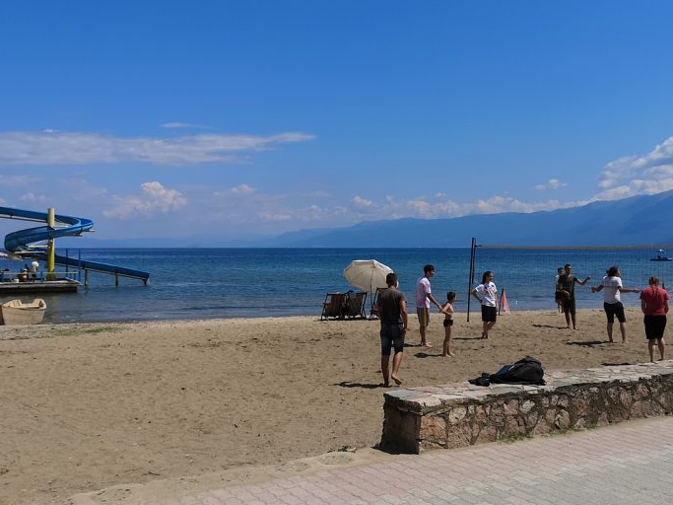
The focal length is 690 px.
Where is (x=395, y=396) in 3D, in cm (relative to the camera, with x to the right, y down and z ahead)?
(50, 121, 577)

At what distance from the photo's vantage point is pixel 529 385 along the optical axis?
6097mm

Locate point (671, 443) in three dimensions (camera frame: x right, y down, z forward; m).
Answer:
(2.79, 1.59, 5.60)

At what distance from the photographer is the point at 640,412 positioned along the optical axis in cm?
648

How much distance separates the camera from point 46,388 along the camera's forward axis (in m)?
9.63

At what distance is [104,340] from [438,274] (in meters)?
50.8

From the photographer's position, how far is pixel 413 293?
3696 cm

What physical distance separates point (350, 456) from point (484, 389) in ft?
4.46

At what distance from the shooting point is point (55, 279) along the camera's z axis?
42.1 meters

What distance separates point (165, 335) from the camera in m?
15.6

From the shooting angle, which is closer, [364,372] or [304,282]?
[364,372]

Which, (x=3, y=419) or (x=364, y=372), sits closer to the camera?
(x=3, y=419)

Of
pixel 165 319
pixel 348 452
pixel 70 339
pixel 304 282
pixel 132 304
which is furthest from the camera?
pixel 304 282

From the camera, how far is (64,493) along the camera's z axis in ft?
17.4

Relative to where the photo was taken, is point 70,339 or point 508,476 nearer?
point 508,476

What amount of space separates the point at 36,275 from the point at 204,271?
102 ft

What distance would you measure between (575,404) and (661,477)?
1441 mm

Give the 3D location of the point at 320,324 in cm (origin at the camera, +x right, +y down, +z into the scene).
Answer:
(-38, 179, 1718)

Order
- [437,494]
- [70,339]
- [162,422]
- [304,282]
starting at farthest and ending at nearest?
[304,282], [70,339], [162,422], [437,494]

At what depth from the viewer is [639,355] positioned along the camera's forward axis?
38.7ft

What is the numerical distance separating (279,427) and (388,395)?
204 cm

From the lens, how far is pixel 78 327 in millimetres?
18638

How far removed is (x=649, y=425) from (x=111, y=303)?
1204 inches
